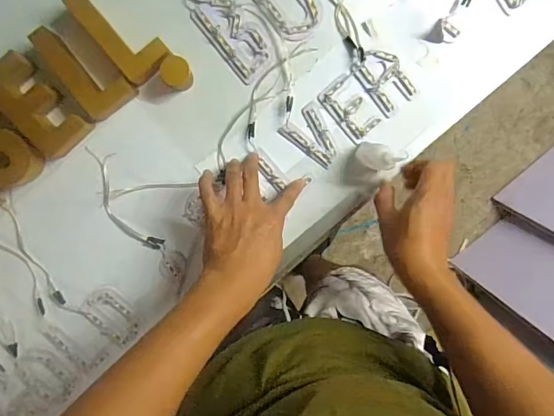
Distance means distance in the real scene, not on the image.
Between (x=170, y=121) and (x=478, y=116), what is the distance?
109.6cm

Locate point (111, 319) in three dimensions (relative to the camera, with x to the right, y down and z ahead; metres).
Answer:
(-0.214, 0.144, 0.541)

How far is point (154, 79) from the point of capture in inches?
20.08

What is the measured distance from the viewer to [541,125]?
4.404ft

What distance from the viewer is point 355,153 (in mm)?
548

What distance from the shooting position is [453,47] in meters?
0.535

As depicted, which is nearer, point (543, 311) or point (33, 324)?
point (33, 324)

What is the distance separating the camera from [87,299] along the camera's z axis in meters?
0.534

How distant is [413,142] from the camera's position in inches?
21.81

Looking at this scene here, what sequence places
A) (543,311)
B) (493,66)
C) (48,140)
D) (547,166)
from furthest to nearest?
(547,166) > (543,311) > (493,66) > (48,140)

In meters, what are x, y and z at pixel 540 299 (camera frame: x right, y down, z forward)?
(0.851, 0.295, 1.353)

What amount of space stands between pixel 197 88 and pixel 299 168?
163 millimetres

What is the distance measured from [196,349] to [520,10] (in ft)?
1.845

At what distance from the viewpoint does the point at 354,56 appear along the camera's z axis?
525mm

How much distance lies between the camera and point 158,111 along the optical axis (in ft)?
1.698

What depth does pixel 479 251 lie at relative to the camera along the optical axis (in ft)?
4.803

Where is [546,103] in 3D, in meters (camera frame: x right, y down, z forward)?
(0.848, -0.329, 1.320)

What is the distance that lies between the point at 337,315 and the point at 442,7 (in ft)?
1.335

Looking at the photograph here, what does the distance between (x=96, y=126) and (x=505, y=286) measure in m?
1.429

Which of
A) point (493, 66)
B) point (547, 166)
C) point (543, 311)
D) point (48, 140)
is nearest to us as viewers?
point (48, 140)

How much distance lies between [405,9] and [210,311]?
0.426 metres

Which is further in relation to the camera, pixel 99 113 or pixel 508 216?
pixel 508 216

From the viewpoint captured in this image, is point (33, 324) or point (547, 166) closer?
point (33, 324)
